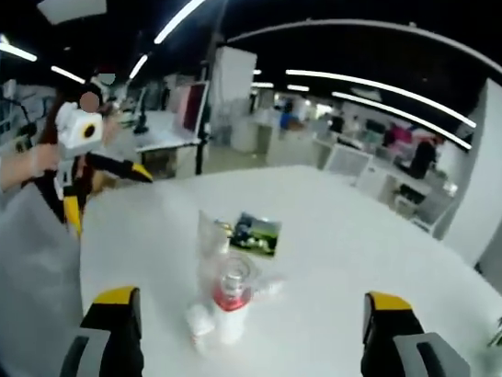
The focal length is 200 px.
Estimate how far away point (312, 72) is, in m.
3.377
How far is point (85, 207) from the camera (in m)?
0.447
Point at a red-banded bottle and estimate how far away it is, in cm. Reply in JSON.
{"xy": [230, 309], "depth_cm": 18.7}
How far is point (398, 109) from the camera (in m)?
2.747
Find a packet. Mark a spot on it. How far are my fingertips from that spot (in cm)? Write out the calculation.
Where the fingertips would meet: pixel (268, 283), depth ≈ 12.8 cm
Packet: pixel (256, 234), depth ≈ 49.5 cm
Forward = object depth - fingertip depth = 49.5 - 12.8 = 36.7 cm
Right of the fingertips ≈ -0.2 cm
Down from the fingertips ≈ 2.1 cm
Straight-line distance = √(forward² + right² + down²) = √(36.7² + (-0.2)² + 2.1²) = 36.8 cm
